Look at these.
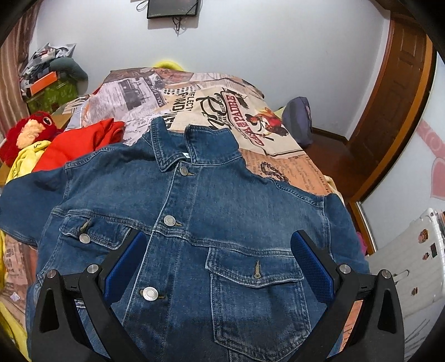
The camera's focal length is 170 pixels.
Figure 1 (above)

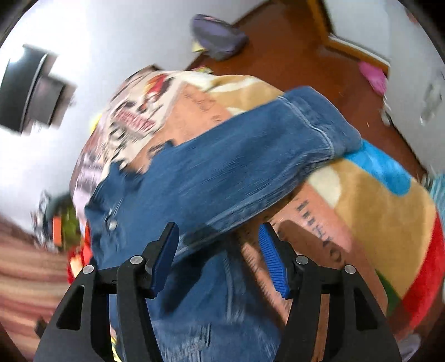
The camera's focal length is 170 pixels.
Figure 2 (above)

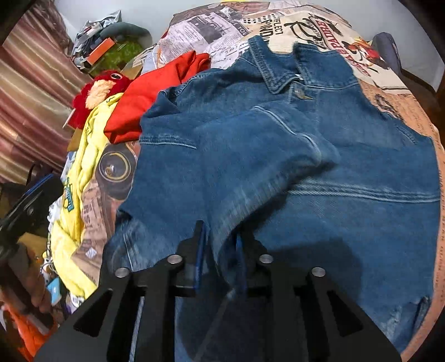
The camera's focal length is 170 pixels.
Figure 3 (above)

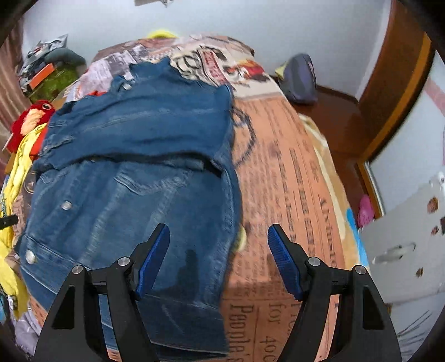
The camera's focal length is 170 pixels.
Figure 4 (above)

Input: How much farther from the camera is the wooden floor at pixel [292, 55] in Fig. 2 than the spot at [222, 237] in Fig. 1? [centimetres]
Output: 52.5 cm
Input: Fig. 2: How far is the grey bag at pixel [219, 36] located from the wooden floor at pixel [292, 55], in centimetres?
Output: roughly 57.0 cm
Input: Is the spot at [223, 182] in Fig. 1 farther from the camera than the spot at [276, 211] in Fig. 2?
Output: yes
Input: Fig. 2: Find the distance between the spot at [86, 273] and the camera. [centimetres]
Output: roughly 5.4 cm
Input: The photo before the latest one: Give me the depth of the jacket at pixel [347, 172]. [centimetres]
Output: roughly 14.2 cm
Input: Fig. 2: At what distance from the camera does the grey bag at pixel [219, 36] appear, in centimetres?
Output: roughly 92.7 cm
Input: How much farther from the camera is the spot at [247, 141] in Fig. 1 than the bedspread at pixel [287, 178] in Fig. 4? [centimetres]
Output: 17.9 cm
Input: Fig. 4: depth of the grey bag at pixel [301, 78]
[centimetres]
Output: roughly 107.5 cm
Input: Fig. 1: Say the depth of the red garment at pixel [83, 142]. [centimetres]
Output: roughly 31.1 cm
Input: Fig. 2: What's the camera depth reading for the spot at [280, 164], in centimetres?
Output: roughly 13.5 cm
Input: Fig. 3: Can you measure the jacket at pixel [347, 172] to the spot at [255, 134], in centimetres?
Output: roughly 10.9 cm
